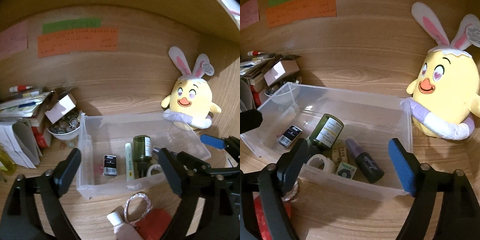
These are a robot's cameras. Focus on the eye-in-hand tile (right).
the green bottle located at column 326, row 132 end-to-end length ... 6 cm
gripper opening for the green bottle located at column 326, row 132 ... 4 cm
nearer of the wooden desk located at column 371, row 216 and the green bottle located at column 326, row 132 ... The wooden desk
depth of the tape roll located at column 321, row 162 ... 18 cm
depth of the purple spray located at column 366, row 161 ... 18 cm
